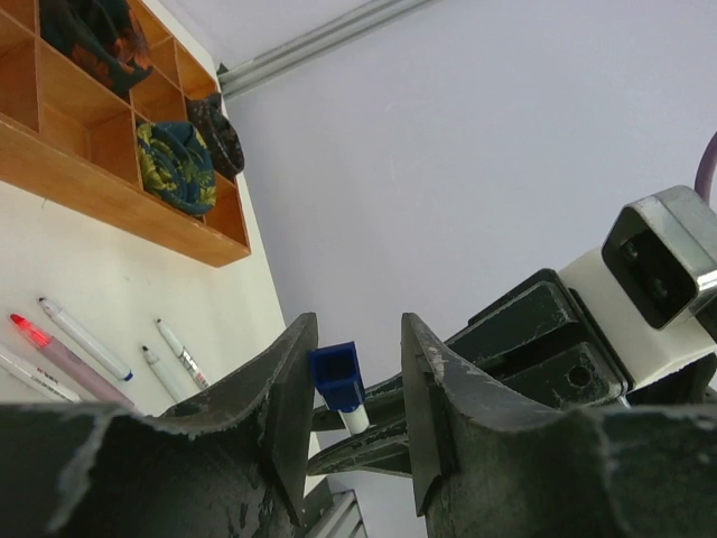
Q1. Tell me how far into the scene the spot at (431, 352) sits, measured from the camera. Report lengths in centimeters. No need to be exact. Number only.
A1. 11

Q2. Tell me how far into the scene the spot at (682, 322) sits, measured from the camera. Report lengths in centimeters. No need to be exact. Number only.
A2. 17

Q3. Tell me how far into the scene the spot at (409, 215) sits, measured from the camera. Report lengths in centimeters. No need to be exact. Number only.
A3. 69

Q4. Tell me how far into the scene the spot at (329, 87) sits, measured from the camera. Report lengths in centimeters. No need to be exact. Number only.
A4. 76

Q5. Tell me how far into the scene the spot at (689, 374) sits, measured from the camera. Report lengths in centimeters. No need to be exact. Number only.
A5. 24

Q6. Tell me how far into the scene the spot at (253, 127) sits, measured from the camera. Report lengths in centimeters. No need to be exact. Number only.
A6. 79

